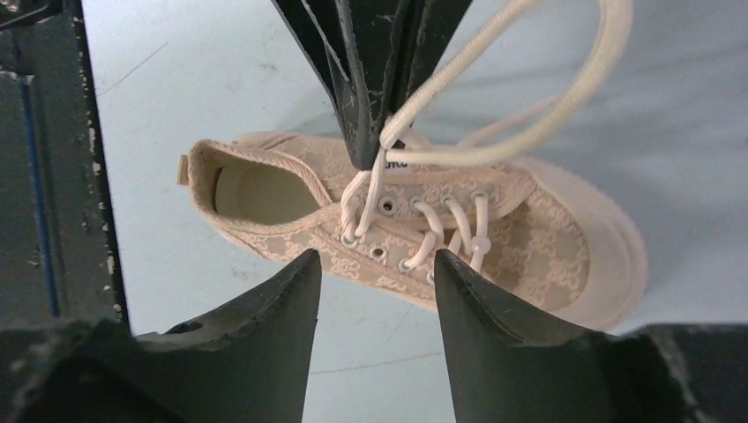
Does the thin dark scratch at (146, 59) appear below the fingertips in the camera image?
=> no
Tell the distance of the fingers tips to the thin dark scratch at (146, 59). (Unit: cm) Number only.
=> 26.8
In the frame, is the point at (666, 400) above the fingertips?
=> no
